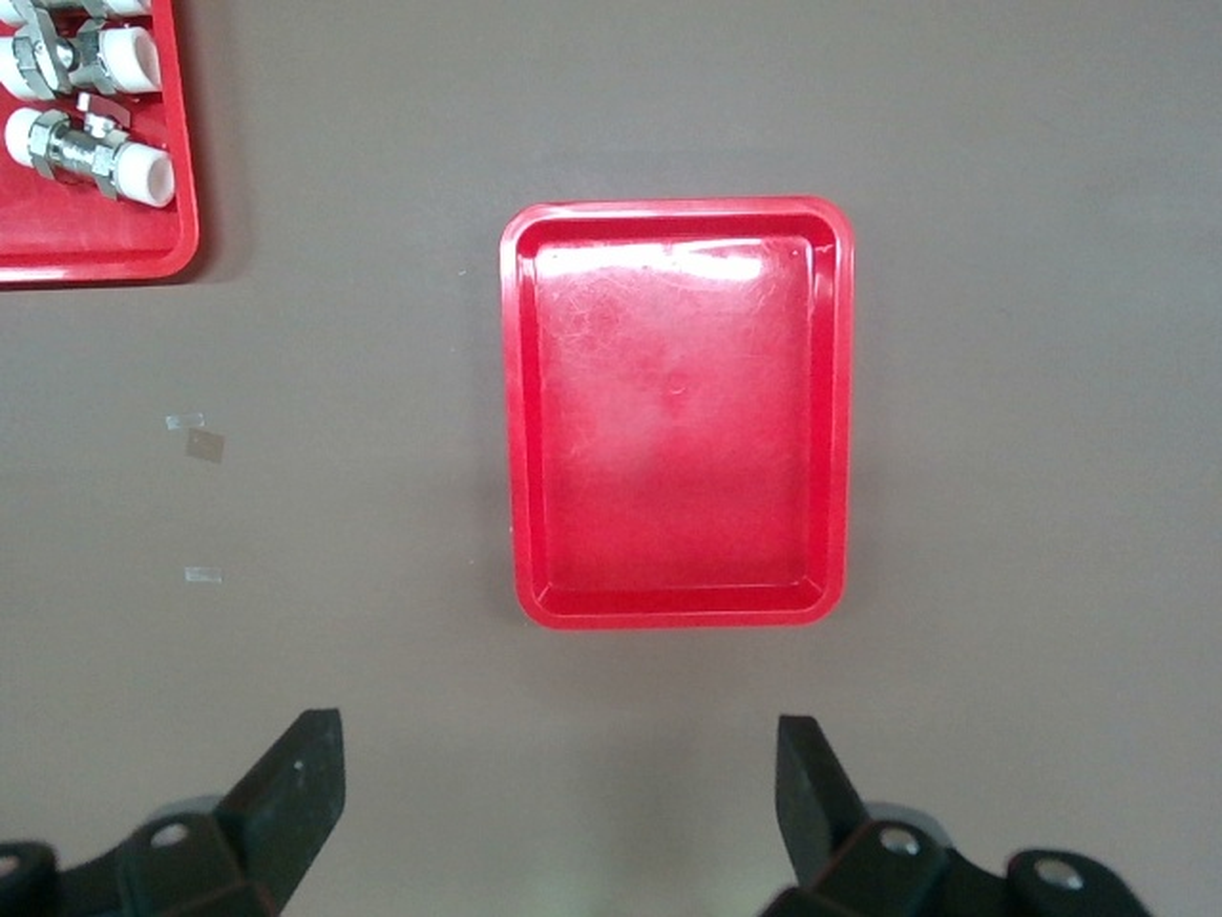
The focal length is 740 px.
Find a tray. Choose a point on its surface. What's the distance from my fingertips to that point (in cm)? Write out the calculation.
Where the fingertips would meet: pixel (567, 730), depth ≈ 16.4 cm
Tray: pixel (680, 329), depth ≈ 58.3 cm
Forward = object depth - fingertip depth = 58.3 - 16.4 = 41.9 cm
Right of the fingertips ≈ 6.2 cm
Down from the fingertips ≈ -16.4 cm
Straight-line distance = √(forward² + right² + down²) = √(41.9² + 6.2² + (-16.4)²) = 45.4 cm
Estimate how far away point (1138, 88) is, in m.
0.549
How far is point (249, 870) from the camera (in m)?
0.113
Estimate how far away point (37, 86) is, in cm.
51.9
